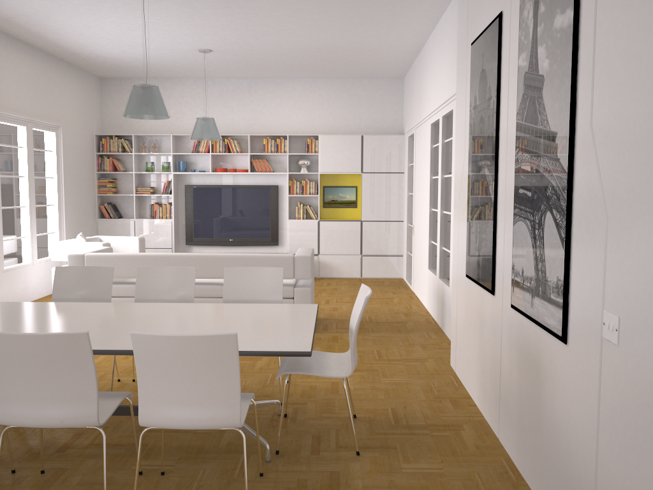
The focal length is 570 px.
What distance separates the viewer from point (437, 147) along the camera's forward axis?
6.87 m

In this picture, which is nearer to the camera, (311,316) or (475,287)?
(311,316)

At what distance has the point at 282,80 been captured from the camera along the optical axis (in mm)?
10002

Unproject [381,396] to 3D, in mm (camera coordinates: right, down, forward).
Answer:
(411, 1230, 4260)

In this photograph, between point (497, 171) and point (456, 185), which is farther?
point (456, 185)

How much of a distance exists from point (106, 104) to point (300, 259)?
6.04m

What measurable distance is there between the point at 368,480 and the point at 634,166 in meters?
2.07

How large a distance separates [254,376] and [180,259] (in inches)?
73.6

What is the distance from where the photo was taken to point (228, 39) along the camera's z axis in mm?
7423

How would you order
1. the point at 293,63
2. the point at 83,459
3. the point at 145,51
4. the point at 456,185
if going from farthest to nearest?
the point at 293,63 > the point at 145,51 > the point at 456,185 > the point at 83,459

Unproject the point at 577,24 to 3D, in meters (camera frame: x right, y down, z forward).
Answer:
(1.06, -0.88, 2.39)

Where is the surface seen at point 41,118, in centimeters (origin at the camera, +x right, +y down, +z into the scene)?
(-402, -161, 798)

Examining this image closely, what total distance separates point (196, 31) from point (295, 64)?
219cm

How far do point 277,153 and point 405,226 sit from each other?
2519mm

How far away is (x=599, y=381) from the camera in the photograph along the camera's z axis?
7.21 feet

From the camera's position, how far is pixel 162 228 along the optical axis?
32.4 feet

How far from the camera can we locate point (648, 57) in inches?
73.1

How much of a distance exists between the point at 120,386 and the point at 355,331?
222cm

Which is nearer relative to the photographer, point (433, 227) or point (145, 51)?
point (433, 227)

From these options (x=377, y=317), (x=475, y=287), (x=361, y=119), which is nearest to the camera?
(x=475, y=287)

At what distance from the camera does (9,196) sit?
731 centimetres

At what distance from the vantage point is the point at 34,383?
8.42ft

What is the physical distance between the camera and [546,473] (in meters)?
2.74
